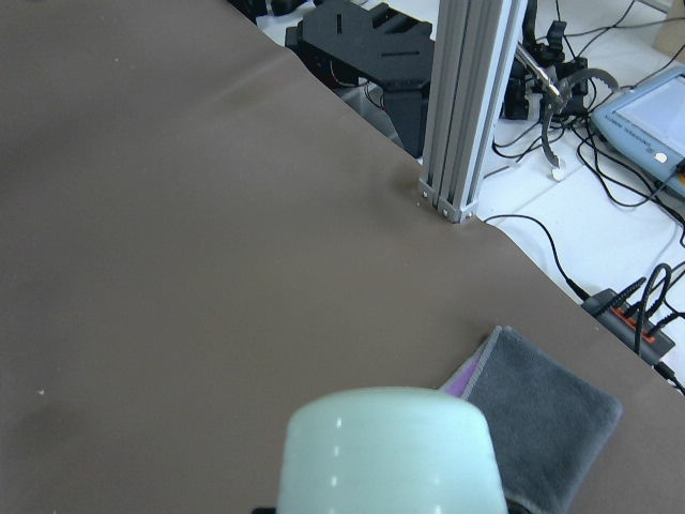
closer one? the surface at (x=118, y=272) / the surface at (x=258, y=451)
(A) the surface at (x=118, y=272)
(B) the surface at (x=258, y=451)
B
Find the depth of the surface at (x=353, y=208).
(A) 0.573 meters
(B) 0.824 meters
A
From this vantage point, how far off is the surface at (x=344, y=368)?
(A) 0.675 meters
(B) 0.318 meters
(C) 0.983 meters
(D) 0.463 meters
D
